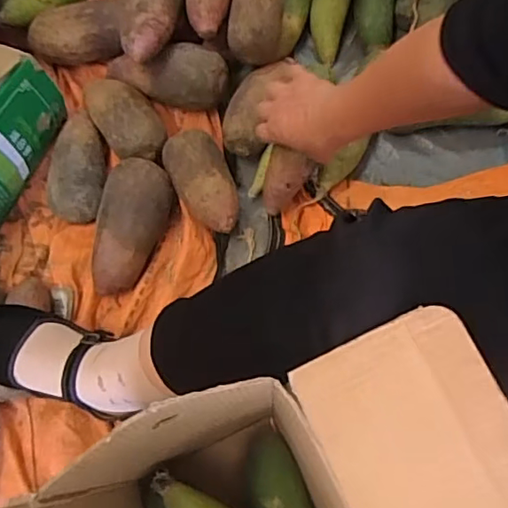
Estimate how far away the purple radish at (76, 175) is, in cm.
69.3
